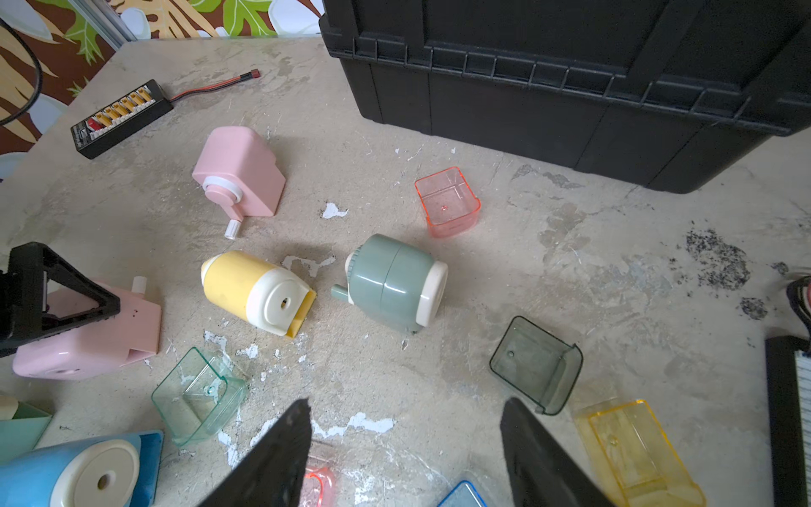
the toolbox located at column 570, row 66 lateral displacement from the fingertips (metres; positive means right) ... 0.131
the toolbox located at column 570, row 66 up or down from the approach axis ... up
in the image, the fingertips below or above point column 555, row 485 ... above
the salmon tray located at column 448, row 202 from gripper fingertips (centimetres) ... 25.6
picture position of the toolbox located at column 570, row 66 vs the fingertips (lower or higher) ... higher
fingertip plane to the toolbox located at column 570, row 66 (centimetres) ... 20.3
